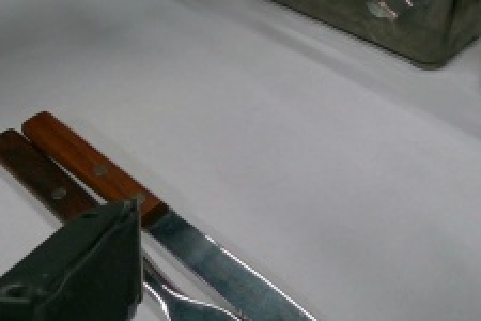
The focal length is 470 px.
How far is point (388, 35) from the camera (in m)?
0.238
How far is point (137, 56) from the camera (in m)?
0.273
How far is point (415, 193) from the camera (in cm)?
18.2
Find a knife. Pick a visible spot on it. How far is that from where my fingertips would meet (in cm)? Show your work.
Where the fingertips would meet: pixel (318, 215), depth ≈ 11.2 cm
Knife: pixel (264, 307), depth ≈ 15.6 cm
Forward = object depth − fingertip depth = 15.6 − 11.2 = 4.4 cm
Right of the fingertips ≈ -1.5 cm
Down from the fingertips ≈ 3.3 cm
Distance = √(forward² + right² + down²) = √(4.4² + (-1.5)² + 3.3²) = 5.7 cm
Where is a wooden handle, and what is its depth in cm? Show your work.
Position in the image: (20, 157)
Opposite edges: (29, 189), (52, 163)
Apparent size = √((52 − 29)² + (189 − 163)²) = 35 px
Real size ≈ 1.4 cm
Depth = focal length × real size ÷ apparent size = 470 × 1.4 ÷ 35 = 18.8 cm
